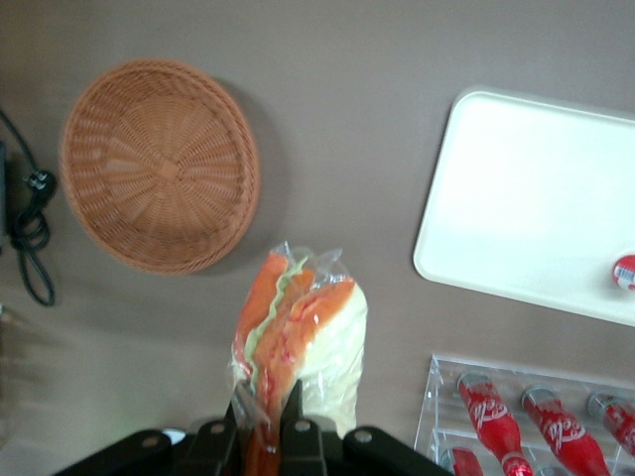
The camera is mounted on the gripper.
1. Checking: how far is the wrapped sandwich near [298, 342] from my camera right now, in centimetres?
14.6 cm
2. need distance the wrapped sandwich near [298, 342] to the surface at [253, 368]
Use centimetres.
2.0 cm
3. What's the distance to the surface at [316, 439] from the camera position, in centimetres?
10.6 cm
